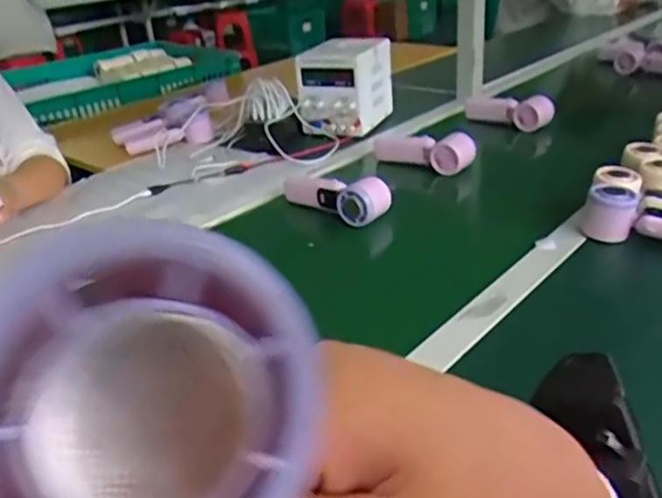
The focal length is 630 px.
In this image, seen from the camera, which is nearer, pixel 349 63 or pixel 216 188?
pixel 216 188

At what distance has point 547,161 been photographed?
1190 millimetres

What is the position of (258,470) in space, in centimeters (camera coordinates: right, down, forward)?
(-1.1, 3.4, 9.7)

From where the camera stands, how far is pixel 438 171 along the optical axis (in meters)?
1.031

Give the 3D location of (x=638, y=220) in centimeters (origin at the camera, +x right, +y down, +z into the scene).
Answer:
(35.5, -3.3, 73.0)

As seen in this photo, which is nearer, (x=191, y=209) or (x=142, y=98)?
(x=191, y=209)

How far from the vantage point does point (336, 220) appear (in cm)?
90.8

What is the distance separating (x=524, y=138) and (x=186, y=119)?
657 millimetres

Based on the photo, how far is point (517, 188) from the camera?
1.323 m

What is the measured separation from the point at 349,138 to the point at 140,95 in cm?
72.8

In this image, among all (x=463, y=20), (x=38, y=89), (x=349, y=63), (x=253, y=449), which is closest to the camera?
(x=253, y=449)

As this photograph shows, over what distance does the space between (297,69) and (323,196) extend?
1.315 ft

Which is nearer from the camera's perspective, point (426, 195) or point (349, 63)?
point (426, 195)

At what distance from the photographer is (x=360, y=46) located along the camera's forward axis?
4.047 feet

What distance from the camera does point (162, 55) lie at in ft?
6.729

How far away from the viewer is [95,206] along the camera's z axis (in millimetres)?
1023

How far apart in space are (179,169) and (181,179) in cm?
5.2

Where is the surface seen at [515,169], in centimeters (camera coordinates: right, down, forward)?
(37.3, -16.0, 128.2)

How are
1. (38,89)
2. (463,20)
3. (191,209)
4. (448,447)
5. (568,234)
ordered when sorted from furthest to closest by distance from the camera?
1. (38,89)
2. (463,20)
3. (191,209)
4. (568,234)
5. (448,447)

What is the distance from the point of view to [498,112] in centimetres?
121.6

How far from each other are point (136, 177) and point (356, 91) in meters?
0.429

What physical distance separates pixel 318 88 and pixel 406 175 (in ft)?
0.881

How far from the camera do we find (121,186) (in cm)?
107.3
